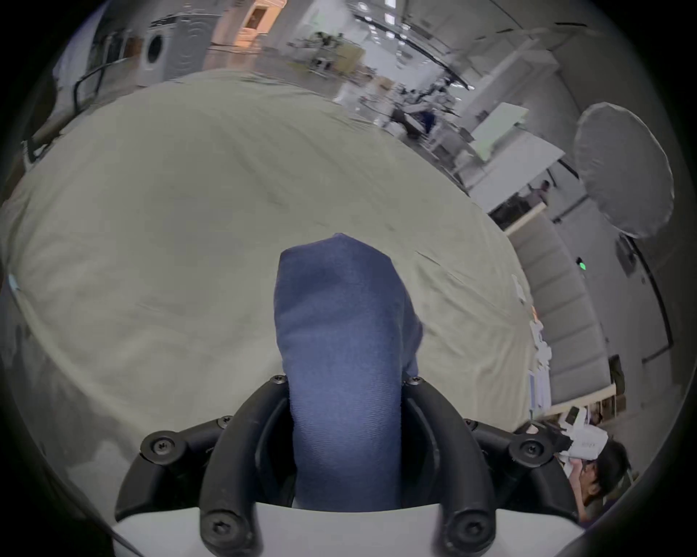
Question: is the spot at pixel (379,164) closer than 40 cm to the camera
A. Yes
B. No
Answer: B.

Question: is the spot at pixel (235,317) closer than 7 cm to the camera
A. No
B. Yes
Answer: A.

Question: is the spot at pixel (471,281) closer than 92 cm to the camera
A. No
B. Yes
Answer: B.

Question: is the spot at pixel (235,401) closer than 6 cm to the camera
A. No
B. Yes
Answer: A.

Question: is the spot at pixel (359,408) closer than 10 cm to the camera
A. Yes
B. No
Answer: A.

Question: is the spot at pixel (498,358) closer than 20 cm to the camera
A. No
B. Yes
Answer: A.

